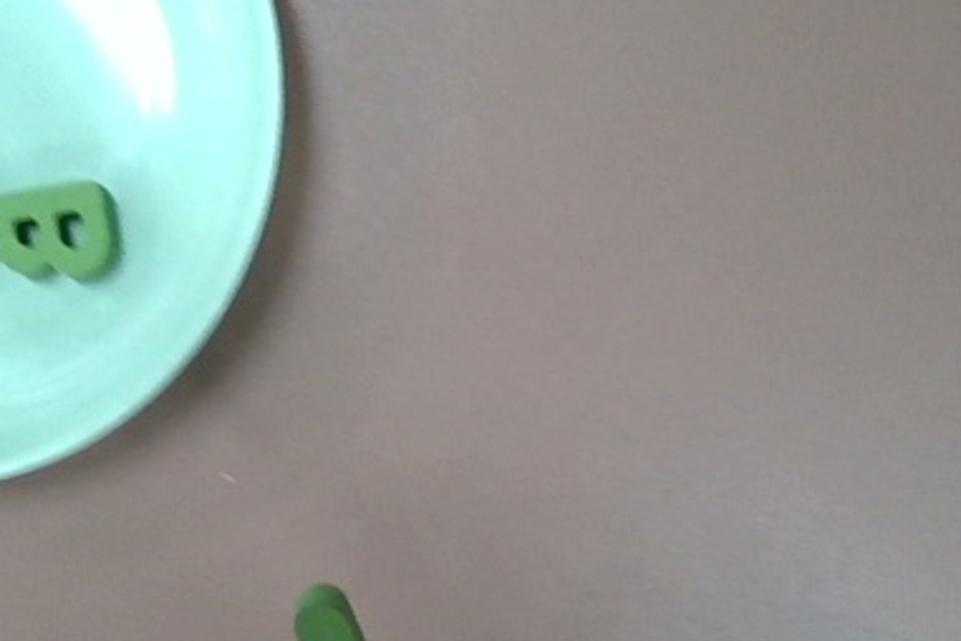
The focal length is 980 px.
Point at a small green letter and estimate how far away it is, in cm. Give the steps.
Position in the image: (56, 228)
Edge pixels: (47, 189), (63, 273)
Apparent span = √((63 − 47)² + (273 − 189)²) = 86 px
Actual span ≈ 2.3 cm
Depth = focal length × actual span / apparent span = 980 × 2.3 / 86 = 26.2 cm
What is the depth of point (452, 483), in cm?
27.4
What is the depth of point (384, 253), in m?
0.27
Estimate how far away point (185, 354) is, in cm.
24.6
